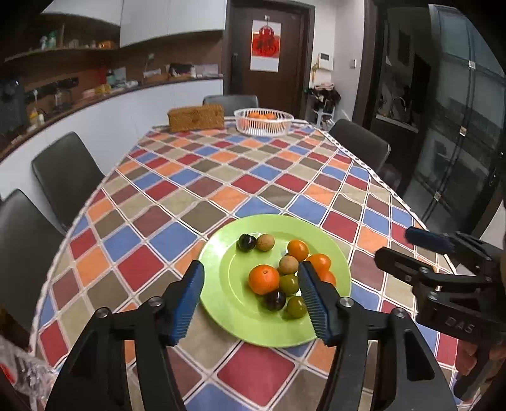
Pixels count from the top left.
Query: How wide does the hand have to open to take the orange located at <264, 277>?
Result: Around 3.9 cm.
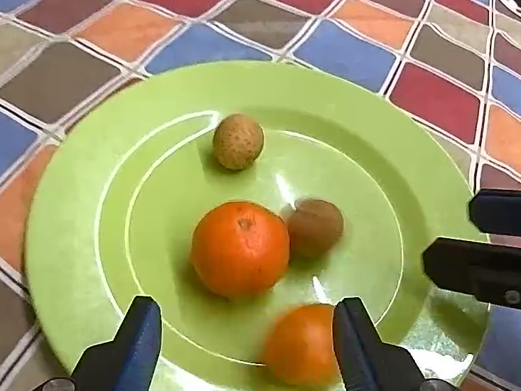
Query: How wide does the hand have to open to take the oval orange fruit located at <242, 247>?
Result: Around 3.9 cm.
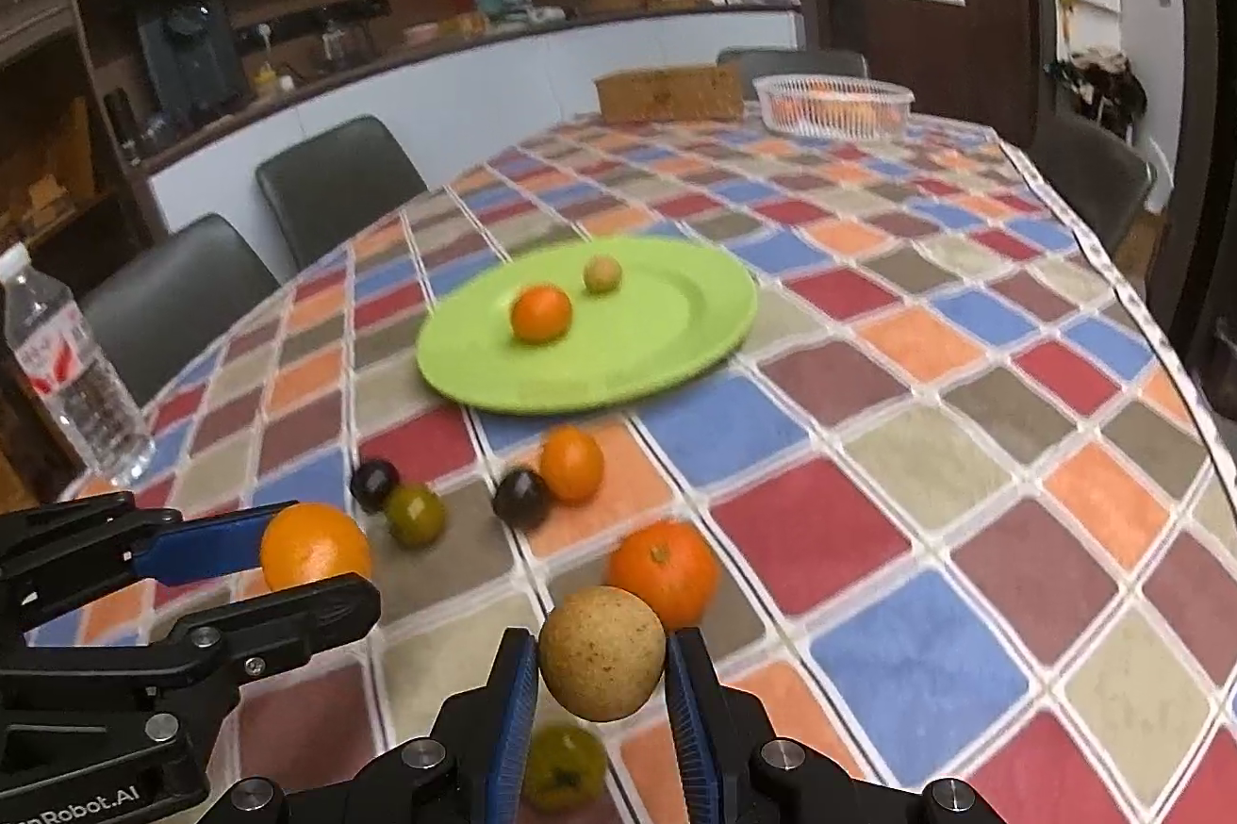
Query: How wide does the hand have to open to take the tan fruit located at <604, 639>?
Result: Around 2.8 cm.
